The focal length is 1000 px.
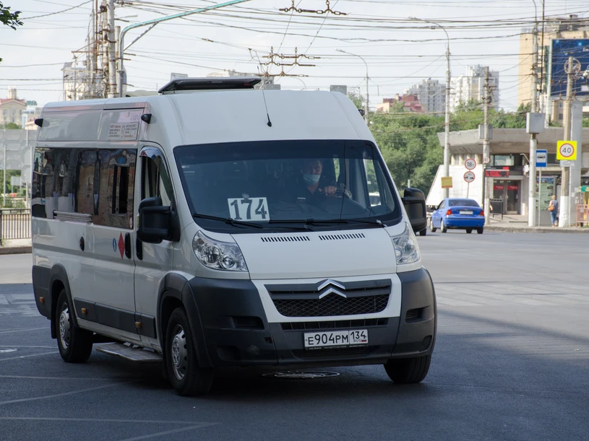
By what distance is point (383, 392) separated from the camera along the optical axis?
24.8 ft

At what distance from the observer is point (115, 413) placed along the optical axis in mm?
6833

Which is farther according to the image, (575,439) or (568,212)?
(568,212)

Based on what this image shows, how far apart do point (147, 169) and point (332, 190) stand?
157 centimetres

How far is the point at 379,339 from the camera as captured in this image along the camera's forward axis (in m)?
7.17

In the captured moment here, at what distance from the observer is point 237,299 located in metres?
6.95

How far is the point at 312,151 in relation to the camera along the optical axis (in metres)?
7.93

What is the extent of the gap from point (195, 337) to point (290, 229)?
1.04 meters

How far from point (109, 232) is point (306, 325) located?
2.43 m

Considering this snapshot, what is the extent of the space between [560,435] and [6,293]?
1273cm

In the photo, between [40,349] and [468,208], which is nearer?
[40,349]

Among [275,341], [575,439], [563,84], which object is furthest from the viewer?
[563,84]

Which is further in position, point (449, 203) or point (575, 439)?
point (449, 203)

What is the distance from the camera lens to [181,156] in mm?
7734

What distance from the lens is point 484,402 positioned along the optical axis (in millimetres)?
7039

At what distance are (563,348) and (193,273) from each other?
177 inches

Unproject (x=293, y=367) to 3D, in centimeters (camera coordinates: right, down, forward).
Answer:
(-1, 105, 714)

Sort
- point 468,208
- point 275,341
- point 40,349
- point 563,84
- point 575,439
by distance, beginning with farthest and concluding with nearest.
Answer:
1. point 563,84
2. point 468,208
3. point 40,349
4. point 275,341
5. point 575,439

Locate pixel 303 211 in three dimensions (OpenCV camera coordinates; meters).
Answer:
(0.07, -0.07, 7.57)

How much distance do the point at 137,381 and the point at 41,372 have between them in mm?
1102

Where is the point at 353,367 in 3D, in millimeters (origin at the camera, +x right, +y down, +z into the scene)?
(527, 1321, 8995)

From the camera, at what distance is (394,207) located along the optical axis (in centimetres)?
780

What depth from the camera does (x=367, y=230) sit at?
24.5 ft
